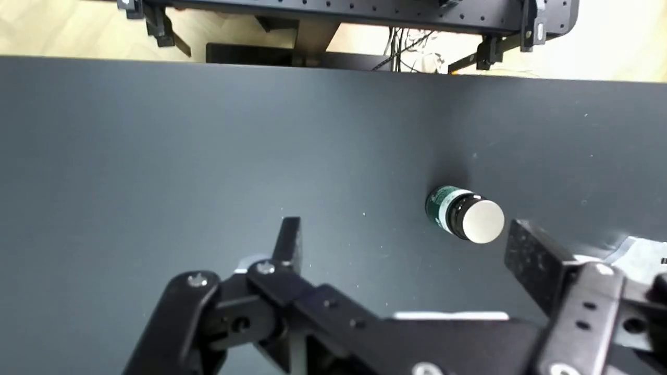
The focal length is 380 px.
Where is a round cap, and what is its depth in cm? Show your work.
Position in the image: (482, 225)
Edge pixels: (468, 237), (499, 206)
Span in the image = sqrt((499 - 468)^2 + (237 - 206)^2) = 44 px
Physical span: about 5.5 cm
Depth = focal length * physical span / span in the image = 380 * 5.5 / 44 = 47.5 cm
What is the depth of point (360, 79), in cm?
54.5
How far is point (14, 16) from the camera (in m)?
1.23
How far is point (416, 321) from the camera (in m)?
0.10
